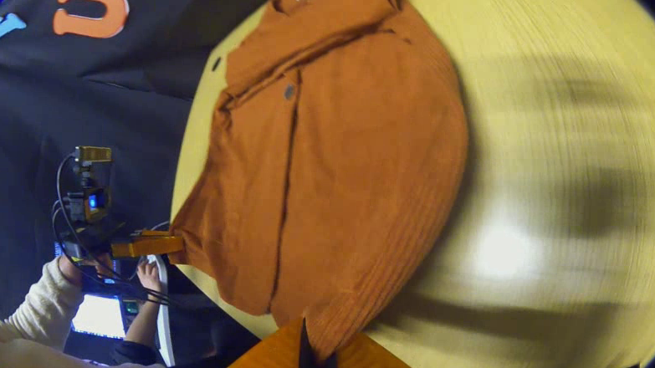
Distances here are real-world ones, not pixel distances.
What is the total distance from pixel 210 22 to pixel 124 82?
51.3 centimetres

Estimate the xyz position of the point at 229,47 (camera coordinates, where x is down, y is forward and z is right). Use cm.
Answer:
(-43.3, 61.6, -26.3)

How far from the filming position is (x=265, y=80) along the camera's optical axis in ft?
1.210

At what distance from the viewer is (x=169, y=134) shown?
1.001 m

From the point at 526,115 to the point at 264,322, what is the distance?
0.357 metres

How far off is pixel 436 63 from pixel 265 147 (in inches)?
9.06

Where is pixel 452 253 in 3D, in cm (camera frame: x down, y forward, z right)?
(5.2, 16.2, 8.5)

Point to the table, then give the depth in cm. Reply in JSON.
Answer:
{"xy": [500, 251], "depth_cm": 13.8}

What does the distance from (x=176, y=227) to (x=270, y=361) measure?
0.456 m

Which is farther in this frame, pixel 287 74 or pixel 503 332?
pixel 287 74

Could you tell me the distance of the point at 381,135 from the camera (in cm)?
21.4

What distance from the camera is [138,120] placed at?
37.43 inches

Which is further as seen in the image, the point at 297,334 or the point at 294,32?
the point at 294,32

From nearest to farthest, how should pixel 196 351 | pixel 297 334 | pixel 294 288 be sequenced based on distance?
1. pixel 297 334
2. pixel 294 288
3. pixel 196 351

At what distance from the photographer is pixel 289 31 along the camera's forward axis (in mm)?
356

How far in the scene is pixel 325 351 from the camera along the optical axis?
0.095 metres

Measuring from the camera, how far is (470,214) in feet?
0.522

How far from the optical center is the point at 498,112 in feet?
0.505
